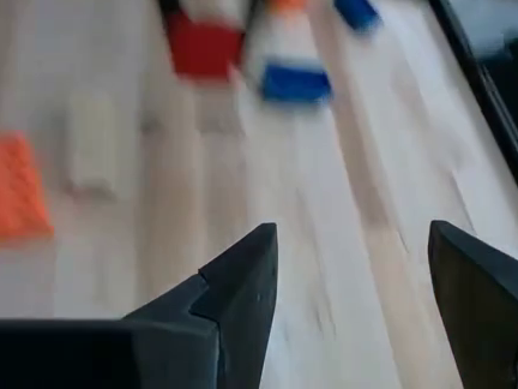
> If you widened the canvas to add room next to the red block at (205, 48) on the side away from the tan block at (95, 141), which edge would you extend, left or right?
right
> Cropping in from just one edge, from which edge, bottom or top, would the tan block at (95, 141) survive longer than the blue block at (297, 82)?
top
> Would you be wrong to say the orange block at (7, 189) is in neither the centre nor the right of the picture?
no
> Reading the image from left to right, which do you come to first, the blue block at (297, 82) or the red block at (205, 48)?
the red block
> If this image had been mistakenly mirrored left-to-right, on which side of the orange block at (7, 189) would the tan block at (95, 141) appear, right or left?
left
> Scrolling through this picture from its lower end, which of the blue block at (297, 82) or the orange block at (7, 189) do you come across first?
the orange block
